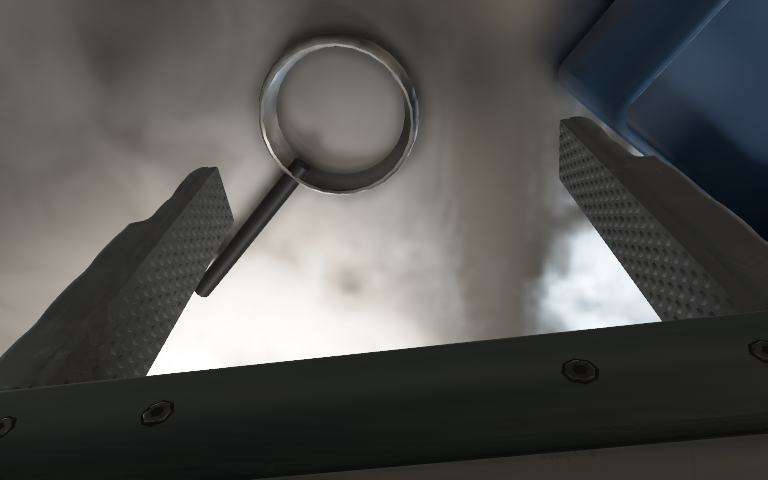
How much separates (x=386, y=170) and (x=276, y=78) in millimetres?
71

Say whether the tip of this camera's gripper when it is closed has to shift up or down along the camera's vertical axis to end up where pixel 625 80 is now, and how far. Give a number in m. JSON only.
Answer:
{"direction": "up", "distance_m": 0.033}

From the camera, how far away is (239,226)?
310 mm

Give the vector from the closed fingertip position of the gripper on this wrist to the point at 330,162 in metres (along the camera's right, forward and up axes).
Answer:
(-0.031, 0.081, 0.015)

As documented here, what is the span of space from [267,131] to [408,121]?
7.2 centimetres

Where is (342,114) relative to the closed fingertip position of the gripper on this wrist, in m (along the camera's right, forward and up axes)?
(-0.023, 0.068, 0.038)

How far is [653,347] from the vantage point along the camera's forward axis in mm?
73

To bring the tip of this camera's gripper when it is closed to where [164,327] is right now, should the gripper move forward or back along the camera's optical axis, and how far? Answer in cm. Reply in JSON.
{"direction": "back", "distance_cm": 5.7}

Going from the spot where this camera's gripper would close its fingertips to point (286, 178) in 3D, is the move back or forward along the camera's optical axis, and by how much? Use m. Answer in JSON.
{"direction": "forward", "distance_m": 0.068}

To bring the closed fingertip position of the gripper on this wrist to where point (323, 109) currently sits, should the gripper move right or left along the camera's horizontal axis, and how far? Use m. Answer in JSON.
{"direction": "left", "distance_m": 0.033}

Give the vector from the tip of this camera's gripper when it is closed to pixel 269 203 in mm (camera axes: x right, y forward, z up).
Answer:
(-61, 73, -7)

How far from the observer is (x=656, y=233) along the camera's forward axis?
124 millimetres

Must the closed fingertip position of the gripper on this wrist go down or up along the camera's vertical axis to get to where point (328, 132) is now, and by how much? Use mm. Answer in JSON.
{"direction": "up", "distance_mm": 30}

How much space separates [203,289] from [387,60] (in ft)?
0.53

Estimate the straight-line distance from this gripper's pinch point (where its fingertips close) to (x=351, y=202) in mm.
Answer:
97

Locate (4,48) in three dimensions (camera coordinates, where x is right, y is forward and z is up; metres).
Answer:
(-0.186, 0.263, 0.094)

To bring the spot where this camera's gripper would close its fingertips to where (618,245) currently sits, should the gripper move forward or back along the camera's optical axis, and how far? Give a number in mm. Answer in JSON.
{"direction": "back", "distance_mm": 57}

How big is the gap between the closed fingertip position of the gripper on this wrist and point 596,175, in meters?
0.08

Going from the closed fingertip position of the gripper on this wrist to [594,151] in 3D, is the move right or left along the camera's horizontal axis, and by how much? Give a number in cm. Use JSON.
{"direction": "right", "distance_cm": 6.3}

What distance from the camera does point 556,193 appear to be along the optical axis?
0.30 metres
